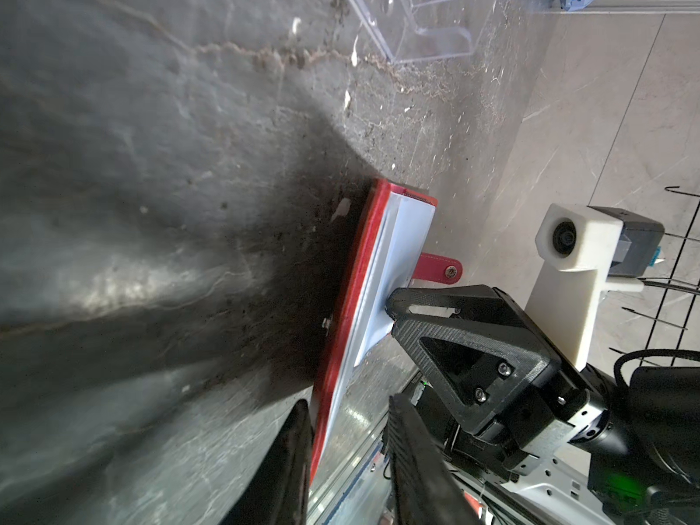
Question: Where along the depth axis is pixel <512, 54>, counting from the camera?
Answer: 0.312 metres

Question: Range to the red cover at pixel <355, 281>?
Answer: 0.118 metres

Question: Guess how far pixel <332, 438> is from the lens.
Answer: 0.216 metres

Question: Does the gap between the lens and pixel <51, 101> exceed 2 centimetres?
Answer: yes

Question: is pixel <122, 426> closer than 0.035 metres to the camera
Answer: no

